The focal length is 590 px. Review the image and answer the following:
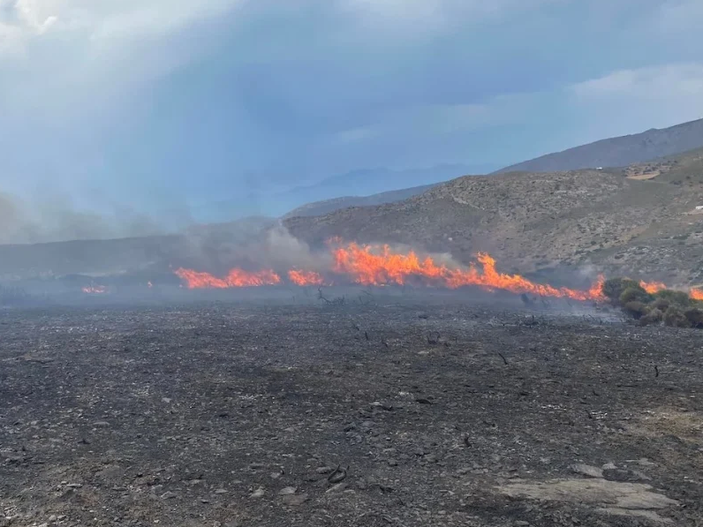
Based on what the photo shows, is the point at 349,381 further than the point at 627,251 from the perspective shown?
No

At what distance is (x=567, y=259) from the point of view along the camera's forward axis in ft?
198

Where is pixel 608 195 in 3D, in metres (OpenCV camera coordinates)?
(31.12, -8.32, 74.07)

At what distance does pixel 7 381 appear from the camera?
64.9 ft

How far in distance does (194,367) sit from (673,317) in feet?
79.7

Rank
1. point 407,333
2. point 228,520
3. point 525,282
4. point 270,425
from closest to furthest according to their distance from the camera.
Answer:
1. point 228,520
2. point 270,425
3. point 407,333
4. point 525,282

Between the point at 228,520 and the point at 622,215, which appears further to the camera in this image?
the point at 622,215

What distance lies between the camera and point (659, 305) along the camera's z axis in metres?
34.0

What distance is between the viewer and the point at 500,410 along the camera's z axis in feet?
53.4

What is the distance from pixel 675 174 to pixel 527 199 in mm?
17758

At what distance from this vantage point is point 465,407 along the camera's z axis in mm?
16565

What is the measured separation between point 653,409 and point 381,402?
7100 mm

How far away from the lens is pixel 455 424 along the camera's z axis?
49.7ft

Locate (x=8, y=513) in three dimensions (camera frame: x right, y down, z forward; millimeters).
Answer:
(-6041, 4402, 10204)

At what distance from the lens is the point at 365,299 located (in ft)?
154

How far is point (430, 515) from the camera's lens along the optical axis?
33.6ft

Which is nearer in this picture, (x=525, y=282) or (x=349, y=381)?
(x=349, y=381)

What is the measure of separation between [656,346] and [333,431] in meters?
15.8

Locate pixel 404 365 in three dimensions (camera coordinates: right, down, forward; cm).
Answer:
(191, 371, 2181)

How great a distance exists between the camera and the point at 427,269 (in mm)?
57963

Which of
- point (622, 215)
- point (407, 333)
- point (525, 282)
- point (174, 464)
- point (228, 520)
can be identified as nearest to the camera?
point (228, 520)

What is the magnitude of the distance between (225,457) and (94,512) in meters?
3.20

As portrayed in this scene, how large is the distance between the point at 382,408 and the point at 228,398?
4.66 m
